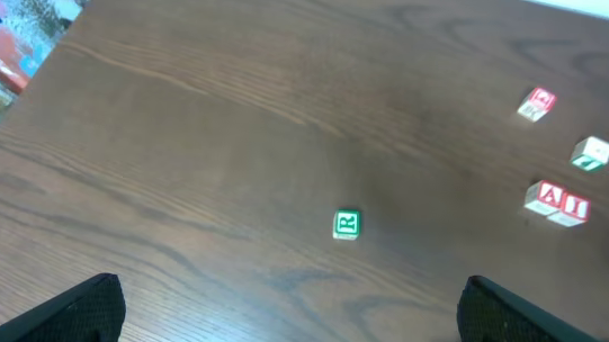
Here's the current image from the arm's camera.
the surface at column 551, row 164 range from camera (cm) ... 52
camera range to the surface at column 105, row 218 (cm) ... 49
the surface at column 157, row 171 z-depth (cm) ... 51
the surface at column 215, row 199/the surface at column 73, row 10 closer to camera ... surface at column 215, row 199
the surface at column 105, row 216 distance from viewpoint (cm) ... 49
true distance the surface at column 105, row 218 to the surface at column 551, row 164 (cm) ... 62
